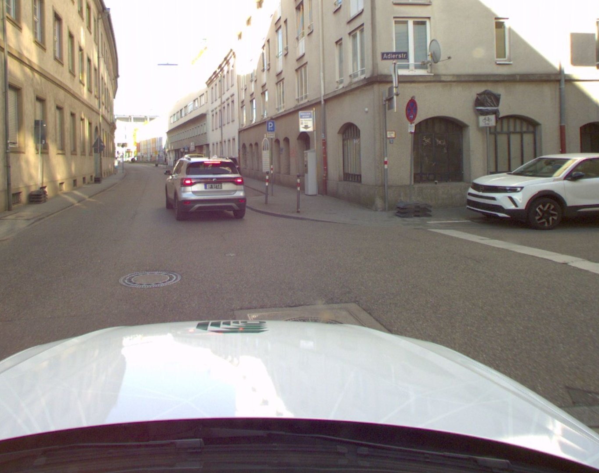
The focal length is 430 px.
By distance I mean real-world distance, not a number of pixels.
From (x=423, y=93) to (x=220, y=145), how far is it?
102 feet

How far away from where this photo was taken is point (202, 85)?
47960 mm

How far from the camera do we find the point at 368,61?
1191cm

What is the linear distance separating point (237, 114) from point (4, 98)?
21929 millimetres

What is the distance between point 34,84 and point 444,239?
584 inches

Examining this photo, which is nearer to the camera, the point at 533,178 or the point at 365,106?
the point at 533,178

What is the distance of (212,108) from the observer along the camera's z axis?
1707 inches

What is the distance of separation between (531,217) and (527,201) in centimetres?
34

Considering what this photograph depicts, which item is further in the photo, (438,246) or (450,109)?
(450,109)

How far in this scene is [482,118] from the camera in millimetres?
12365

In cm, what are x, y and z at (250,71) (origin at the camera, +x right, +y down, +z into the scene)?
(-329, -1082, 2695)

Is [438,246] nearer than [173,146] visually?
Yes

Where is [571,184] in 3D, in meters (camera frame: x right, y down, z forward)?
(5.49, -1.18, 9.91)

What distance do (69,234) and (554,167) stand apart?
37.5ft

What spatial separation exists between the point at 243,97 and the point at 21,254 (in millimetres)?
25840

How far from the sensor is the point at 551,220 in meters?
9.92

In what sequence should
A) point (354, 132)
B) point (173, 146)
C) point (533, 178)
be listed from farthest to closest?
1. point (173, 146)
2. point (354, 132)
3. point (533, 178)

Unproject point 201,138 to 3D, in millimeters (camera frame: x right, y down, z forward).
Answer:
(-12052, -11670, 49482)

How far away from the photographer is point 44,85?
1509 centimetres

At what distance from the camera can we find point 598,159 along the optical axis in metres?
10.4

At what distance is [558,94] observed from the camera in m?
13.2

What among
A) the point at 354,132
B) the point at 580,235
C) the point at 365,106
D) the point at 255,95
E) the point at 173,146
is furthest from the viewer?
the point at 173,146

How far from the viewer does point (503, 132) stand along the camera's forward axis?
13.2 metres
